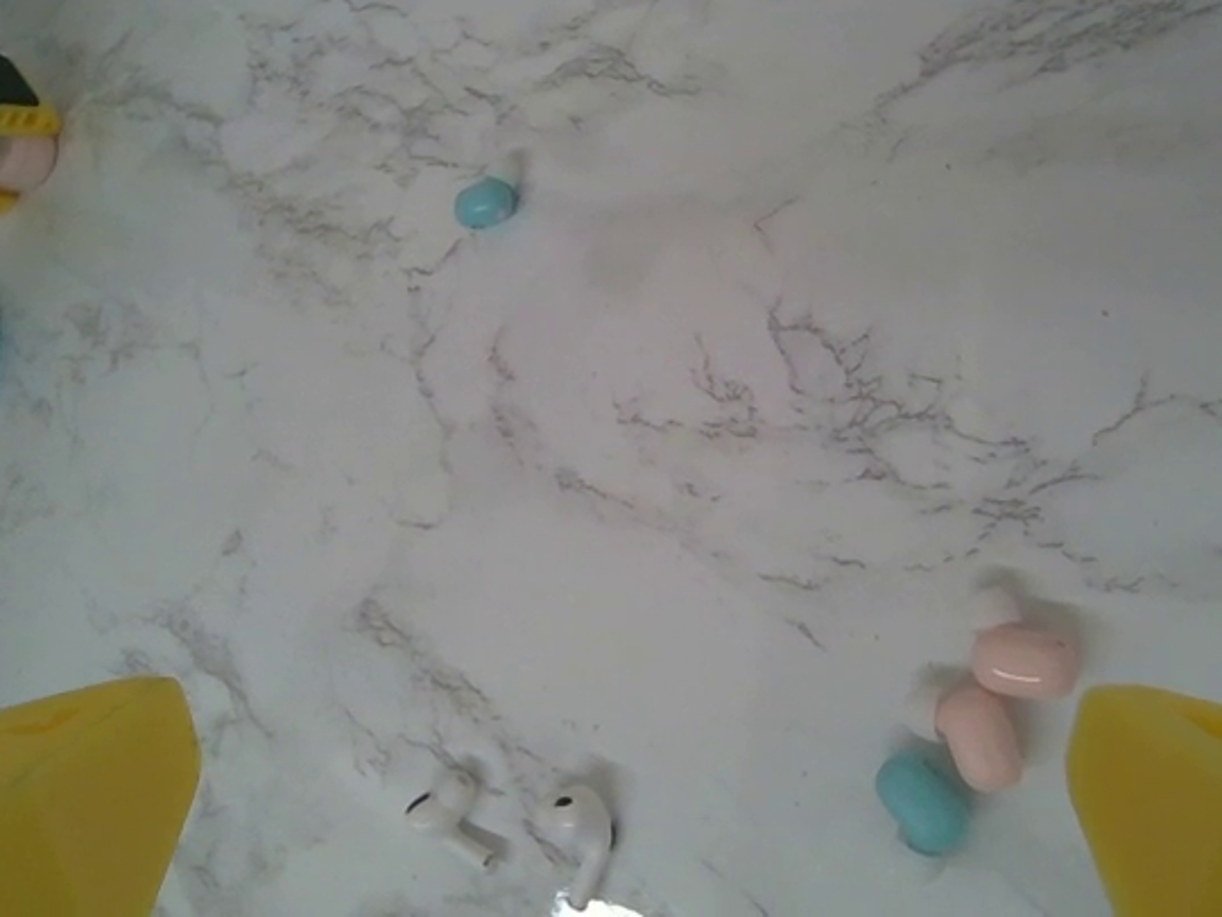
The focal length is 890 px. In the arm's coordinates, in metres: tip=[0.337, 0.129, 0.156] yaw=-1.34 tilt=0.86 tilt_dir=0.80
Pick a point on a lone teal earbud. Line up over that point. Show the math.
Lone teal earbud: pixel (487, 204)
Going straight down, the gripper lands at: (951, 639)
Offset right in the image ~ -0.137 m
Offset up in the image ~ 0.139 m
Image right, in the arm's axes = (cos(yaw), sin(yaw)) = (cos(-1.34), sin(-1.34)) = (0.229, -0.973)
Image up, in the arm's axes = (-sin(yaw), cos(yaw)) = (0.973, 0.229)
Move = offset right * image right + offset up * image up = -0.137 * (0.229, -0.973) + 0.139 * (0.973, 0.229) = (0.104, 0.165) m
Target = tip + move = (0.337, 0.129) + (0.104, 0.165) = (0.441, 0.294) m
Length of the move = sqrt(0.104**2 + 0.165**2) = 0.195 m
Already lined up (within 0.02 m)? 0.195 >= 0.02, so no
